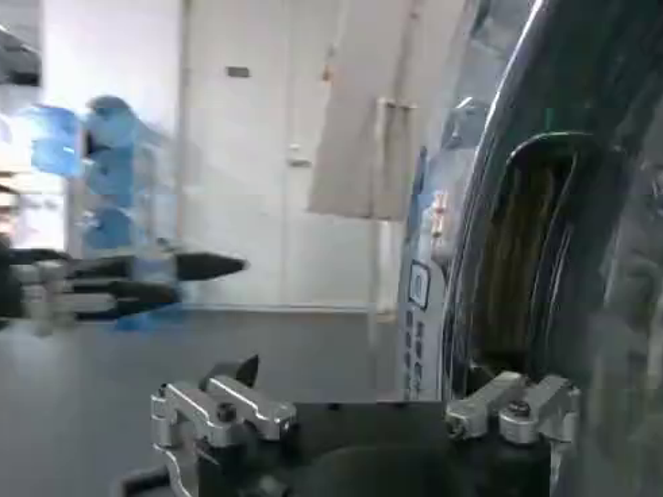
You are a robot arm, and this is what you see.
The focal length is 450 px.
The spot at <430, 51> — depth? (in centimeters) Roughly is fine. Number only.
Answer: 149
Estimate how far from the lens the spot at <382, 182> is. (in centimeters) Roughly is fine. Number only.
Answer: 157
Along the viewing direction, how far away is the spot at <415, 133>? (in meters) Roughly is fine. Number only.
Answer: 1.58
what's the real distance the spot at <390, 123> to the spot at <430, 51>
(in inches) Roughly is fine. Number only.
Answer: 10
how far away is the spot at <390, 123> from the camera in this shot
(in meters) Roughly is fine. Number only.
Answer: 1.55
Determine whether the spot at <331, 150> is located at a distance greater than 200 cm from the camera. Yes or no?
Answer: No
